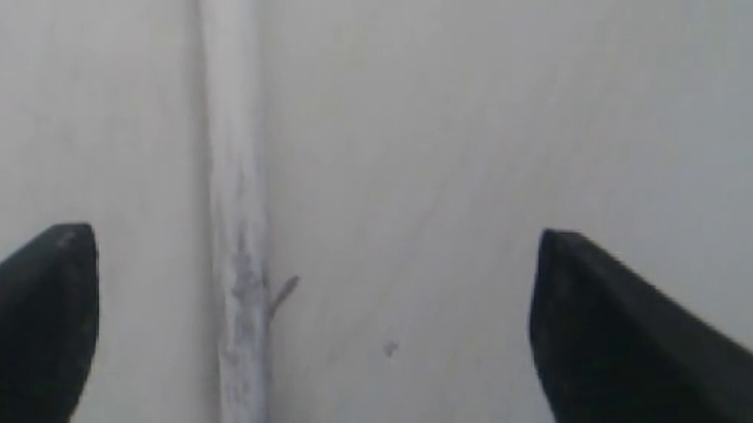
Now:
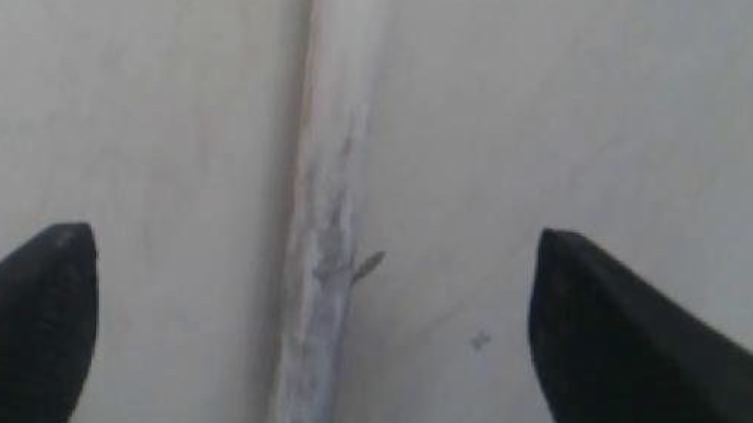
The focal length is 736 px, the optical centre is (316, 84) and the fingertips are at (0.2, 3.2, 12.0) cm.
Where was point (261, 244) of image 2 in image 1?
[196, 276]
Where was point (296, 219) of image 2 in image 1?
[214, 250]
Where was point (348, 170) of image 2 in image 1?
[246, 203]
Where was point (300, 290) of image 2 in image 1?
[224, 308]
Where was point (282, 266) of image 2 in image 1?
[213, 292]
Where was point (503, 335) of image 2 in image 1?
[410, 342]
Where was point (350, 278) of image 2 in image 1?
[268, 297]
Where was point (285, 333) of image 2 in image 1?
[220, 350]
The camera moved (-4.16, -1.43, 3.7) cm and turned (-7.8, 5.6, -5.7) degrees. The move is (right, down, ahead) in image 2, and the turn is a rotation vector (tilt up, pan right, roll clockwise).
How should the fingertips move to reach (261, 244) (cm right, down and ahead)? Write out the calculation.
In image 1: (196, 276)
Lens distortion: small
With the camera's turn undone = (196, 276) rotated by (7.8, -5.6, 5.7) degrees = (111, 159)
Shift in x = 111 - 261 = -150 px
Pixels from centre = 111 - 316 = -205 px
Depth = (focal length * move right - pixels from centre * move ahead) / shift = (736 * (-4.16) - (-205) * 3.7) / (-150) = (-3061.76 - (-758.5)) / (-150) = -2303.26 / (-150) = 15.4 cm
Right of the camera = (x - centre x) * depth / focal length = (261 - 316) * 15.4 / 736 = -1.2 cm
Down from the camera = (y - centre y) * depth / focal length = (244 - 84) * 15.4 / 736 = 3.3 cm
Offset = (right, down, depth) - fingertips = (-1.2, 3.3, 15.4) - (0.2, 3.2, 12.0) = (-1.4, 0.1, 3.4) cm
Would the fingertips close on that exact spot? no
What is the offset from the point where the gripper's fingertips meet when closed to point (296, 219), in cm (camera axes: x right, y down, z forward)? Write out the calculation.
In image 1: (214, 250)
Lens distortion: small
With the camera's turn undone = (214, 250) rotated by (7.8, -5.6, 5.7) degrees = (131, 135)
Shift in x = 131 - 296 = -165 px
Pixels from centre = 131 - 316 = -185 px
Depth = (focal length * move right - pixels from centre * move ahead) / shift = (736 * (-4.16) - (-185) * 3.7) / (-165) = (-3061.76 - (-684.5)) / (-165) = -2377.26 / (-165) = 14.4 cm
Right of the camera = (x - centre x) * depth / focal length = (296 - 316) * 14.4 / 736 = -0.4 cm
Down from the camera = (y - centre y) * depth / focal length = (219 - 84) * 14.4 / 736 = 2.6 cm
Offset = (right, down, depth) - fingertips = (-0.4, 2.6, 14.4) - (0.2, 3.2, 12.0) = (-0.6, -0.6, 2.4) cm
Would the fingertips close on that exact spot? no
